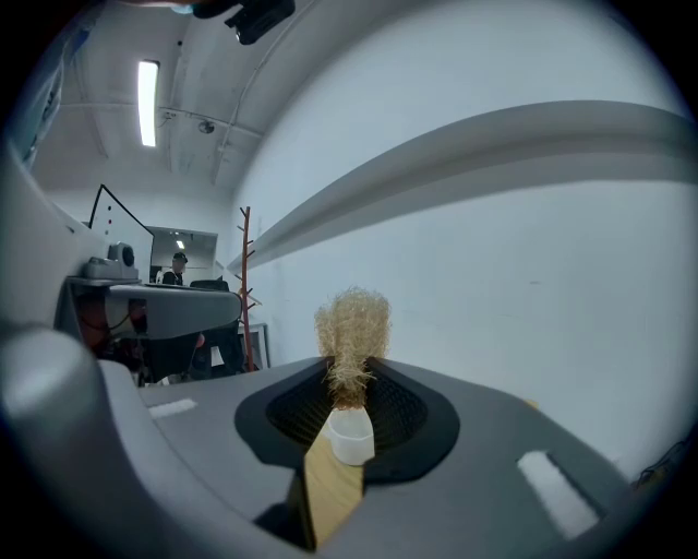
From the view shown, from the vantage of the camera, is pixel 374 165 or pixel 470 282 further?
pixel 374 165

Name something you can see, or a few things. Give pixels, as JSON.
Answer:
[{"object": "bristles", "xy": [351, 329]}, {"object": "cup", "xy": [349, 435]}]

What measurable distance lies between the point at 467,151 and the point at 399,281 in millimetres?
484

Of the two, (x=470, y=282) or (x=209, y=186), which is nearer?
(x=470, y=282)

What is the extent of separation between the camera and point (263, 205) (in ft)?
3.782

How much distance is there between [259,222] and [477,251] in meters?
1.409

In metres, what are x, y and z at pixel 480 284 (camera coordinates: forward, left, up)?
(0.385, -0.358, -0.022)

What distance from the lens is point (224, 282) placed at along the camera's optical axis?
108.8 centimetres

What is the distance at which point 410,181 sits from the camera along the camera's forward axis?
52.3cm

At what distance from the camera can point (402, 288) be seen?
1.808ft

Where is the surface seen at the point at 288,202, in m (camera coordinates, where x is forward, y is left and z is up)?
(0.834, 0.347, 0.411)

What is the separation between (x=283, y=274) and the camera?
3.847 feet

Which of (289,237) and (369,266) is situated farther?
(289,237)

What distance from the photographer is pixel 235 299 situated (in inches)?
4.46

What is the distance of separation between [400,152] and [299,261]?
811mm

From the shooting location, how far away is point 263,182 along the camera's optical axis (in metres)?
1.228

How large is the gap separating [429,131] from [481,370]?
0.681m

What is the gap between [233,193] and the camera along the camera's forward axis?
261.4 cm
